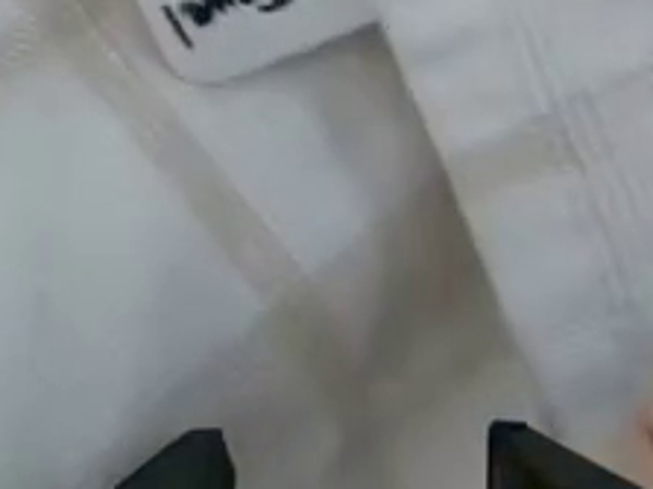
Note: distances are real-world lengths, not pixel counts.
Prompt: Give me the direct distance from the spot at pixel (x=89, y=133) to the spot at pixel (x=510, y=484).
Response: 0.070 m

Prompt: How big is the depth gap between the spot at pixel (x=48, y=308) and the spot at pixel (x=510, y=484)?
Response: 0.031 m

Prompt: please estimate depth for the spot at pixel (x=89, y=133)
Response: 0.126 m

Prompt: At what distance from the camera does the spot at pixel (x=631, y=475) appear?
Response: 0.156 m

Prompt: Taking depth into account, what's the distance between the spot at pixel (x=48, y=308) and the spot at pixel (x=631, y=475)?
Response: 0.097 m

